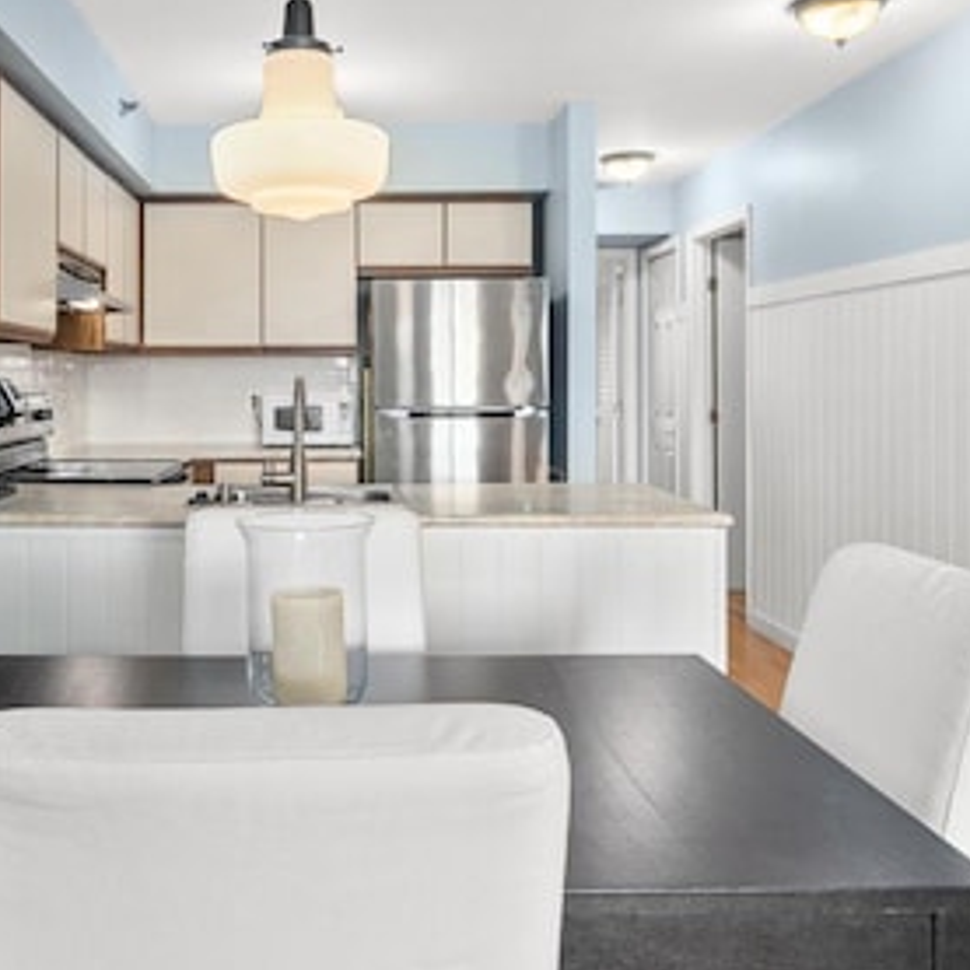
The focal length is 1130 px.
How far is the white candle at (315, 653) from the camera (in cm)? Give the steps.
Edges: (308, 588), (311, 705)
Physical size ≈ 13.8 cm
Apparent size = √((311 − 308)² + (705 − 588)²) = 117 px
Depth = focal length × physical size ÷ apparent size = 1130 × 13.8 ÷ 117 = 133.3 cm
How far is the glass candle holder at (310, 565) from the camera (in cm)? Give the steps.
Edges: (269, 509), (276, 703)
Physical size ≈ 23.9 cm
Apparent size = √((276 − 269)² + (703 − 509)²) = 194 px
Depth = focal length × physical size ÷ apparent size = 1130 × 23.9 ÷ 194 = 139.2 cm
